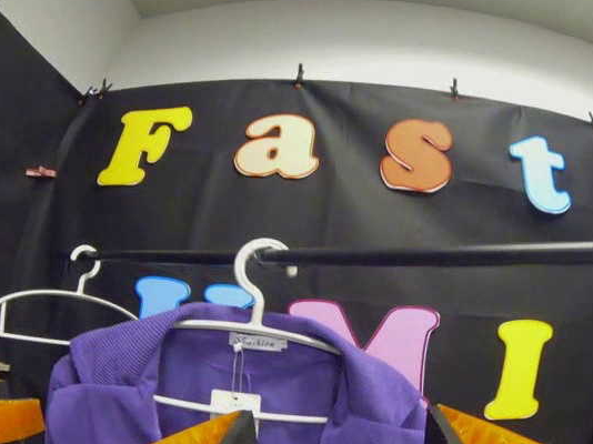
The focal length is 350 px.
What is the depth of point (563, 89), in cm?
144.5
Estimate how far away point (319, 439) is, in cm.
29.9
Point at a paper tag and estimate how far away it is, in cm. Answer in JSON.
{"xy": [252, 342], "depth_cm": 31.0}
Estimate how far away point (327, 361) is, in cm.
32.4
